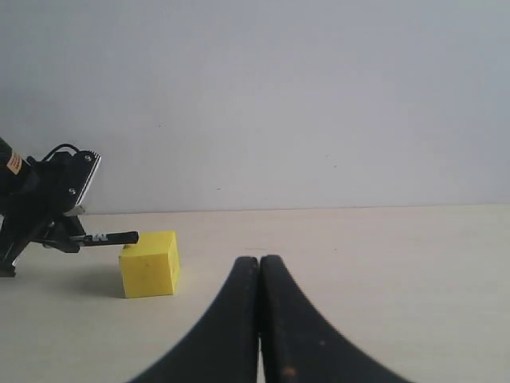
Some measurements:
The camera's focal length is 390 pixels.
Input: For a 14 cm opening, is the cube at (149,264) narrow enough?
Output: Yep.
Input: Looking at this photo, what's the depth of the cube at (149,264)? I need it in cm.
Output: 45.0 cm.
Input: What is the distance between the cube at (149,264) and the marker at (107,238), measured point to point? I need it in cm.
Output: 5.8 cm.
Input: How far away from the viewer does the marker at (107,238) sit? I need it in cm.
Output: 45.6 cm.
